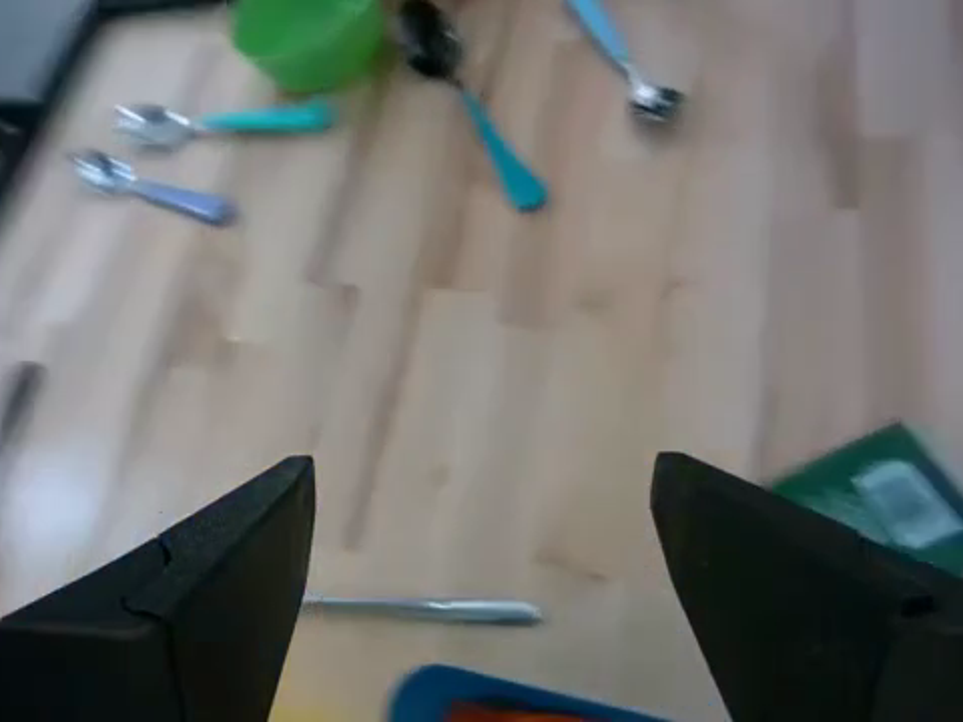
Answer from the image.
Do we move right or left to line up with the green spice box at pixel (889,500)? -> Going by the photo, right.
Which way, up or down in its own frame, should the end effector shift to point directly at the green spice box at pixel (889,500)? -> Shift down.
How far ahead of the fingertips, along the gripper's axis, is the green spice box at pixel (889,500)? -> Roughly 116mm.
